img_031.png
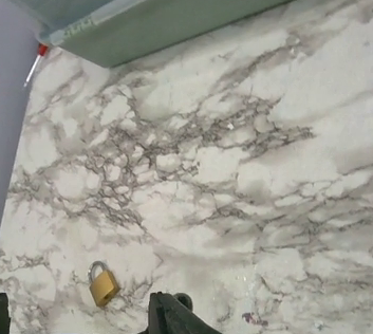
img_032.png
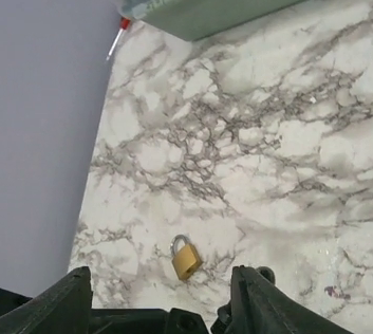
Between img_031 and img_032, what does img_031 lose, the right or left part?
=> Left
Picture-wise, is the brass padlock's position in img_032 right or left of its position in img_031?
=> Right
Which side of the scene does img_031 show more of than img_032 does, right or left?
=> Right
